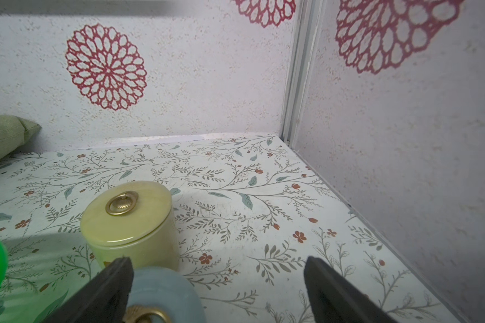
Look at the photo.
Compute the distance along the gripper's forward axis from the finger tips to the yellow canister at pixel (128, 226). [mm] 55 millimeters
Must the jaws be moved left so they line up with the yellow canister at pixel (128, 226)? Yes
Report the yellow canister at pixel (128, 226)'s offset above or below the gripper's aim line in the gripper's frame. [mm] 26 millimeters down
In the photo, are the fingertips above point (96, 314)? Yes
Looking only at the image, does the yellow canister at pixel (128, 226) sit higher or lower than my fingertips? Higher
